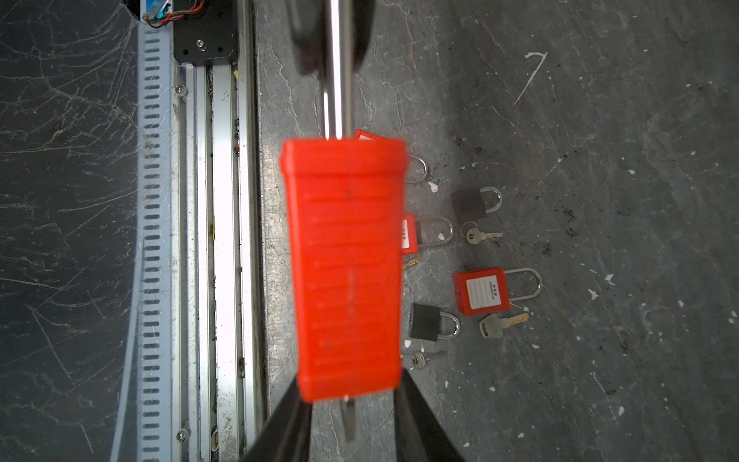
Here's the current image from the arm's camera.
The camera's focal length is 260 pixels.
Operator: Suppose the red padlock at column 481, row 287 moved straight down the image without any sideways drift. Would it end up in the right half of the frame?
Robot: Yes.
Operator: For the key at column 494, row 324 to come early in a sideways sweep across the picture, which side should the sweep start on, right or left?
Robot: Right.
